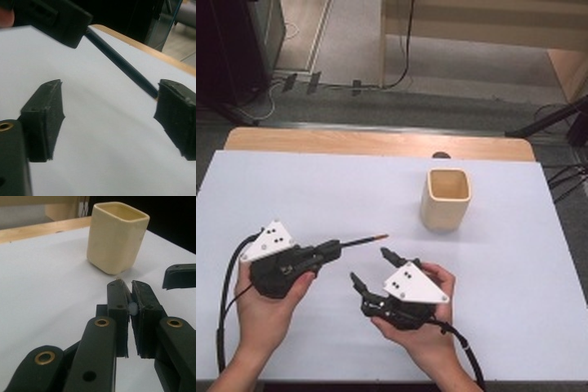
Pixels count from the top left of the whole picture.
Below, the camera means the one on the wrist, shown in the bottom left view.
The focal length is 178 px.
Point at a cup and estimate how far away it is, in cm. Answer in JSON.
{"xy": [116, 234], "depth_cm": 29.1}
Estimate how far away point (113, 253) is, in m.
0.313
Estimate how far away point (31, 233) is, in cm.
44.5
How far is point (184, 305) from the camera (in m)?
0.331
